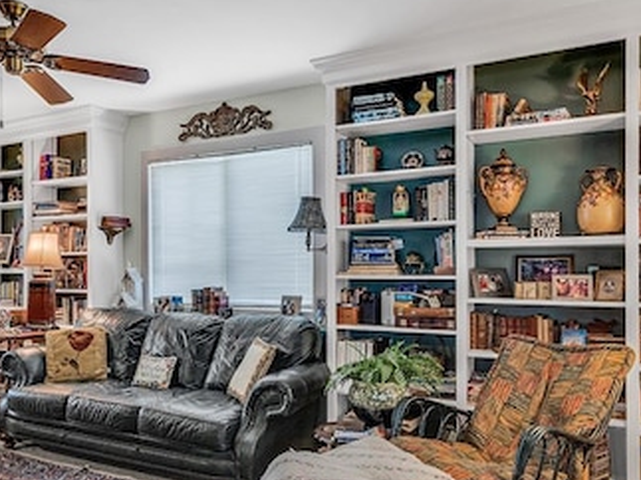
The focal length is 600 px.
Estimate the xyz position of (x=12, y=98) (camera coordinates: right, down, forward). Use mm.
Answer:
(-2393, -1094, 4597)

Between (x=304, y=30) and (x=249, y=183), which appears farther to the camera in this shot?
(x=249, y=183)

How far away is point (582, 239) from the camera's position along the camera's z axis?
3330 millimetres

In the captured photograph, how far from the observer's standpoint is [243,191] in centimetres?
468

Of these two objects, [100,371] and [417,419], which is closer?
[417,419]

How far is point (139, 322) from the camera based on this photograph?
14.2 ft

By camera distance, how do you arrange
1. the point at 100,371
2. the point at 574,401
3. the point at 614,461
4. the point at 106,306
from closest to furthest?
1. the point at 574,401
2. the point at 614,461
3. the point at 100,371
4. the point at 106,306

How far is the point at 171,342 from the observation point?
4080 millimetres

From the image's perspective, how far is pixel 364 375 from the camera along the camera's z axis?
10.0ft

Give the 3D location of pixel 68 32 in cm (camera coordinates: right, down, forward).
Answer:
(-145, -118, 346)

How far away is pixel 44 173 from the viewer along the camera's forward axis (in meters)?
5.21

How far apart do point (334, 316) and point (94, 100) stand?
2.59m

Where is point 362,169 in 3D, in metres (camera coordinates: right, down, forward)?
(0.25, -0.44, 3.96)

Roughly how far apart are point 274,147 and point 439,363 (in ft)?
6.62

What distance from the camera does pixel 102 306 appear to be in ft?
16.1

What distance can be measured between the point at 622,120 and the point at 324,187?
183 centimetres

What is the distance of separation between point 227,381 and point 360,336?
950 millimetres

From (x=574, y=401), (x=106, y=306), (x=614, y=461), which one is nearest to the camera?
(x=574, y=401)

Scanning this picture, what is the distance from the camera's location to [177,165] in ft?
16.3

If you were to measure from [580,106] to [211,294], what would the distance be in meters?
2.76

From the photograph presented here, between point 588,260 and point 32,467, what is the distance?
3.51 meters

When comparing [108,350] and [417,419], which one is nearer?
[417,419]

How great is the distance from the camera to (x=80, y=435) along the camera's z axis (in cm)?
350
